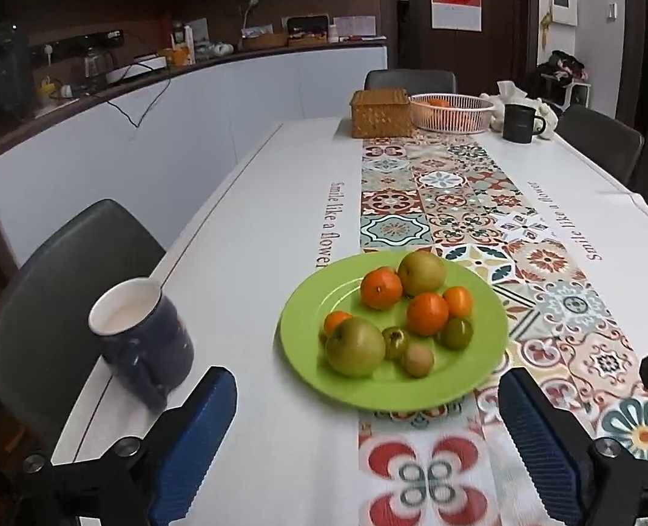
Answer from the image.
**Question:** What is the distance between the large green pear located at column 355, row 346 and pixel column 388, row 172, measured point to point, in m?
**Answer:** ~0.499 metres

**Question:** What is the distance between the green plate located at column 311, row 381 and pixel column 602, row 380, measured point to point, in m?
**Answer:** ~0.268 metres

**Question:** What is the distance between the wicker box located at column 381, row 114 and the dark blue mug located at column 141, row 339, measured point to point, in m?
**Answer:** ~0.800 metres

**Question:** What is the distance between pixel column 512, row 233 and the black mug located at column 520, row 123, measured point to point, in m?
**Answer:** ~0.520 metres

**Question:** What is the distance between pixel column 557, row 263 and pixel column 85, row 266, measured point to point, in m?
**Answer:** ~0.629 metres

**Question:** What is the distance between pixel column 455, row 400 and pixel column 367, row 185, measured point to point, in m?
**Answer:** ~0.459 metres

